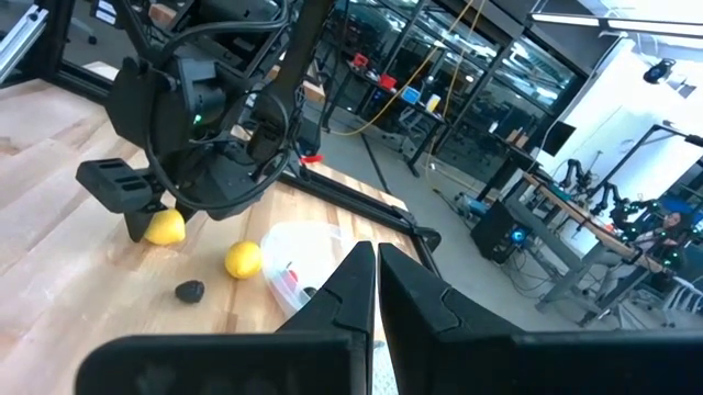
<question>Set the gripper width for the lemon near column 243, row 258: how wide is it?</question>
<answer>39 millimeters.</answer>
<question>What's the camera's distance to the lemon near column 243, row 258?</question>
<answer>406 millimeters.</answer>
